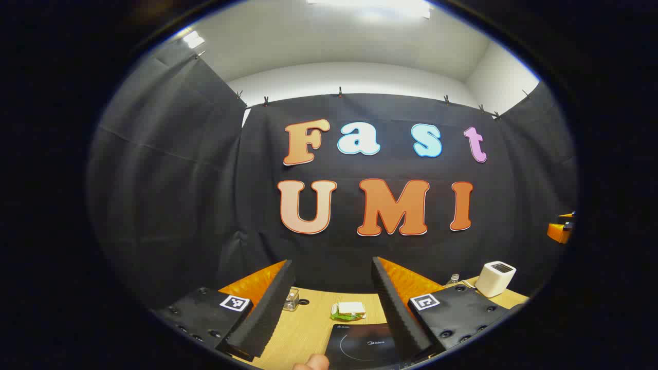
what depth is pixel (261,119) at Along the camera's viewing axis, pixel (261,119) is 40.9 inches out.
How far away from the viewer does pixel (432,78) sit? Looking through the camera, pixel (432,78) is about 44.6 inches away.
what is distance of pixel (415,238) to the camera The distance between the lens and pixel (415,238) is 28.3 inches.
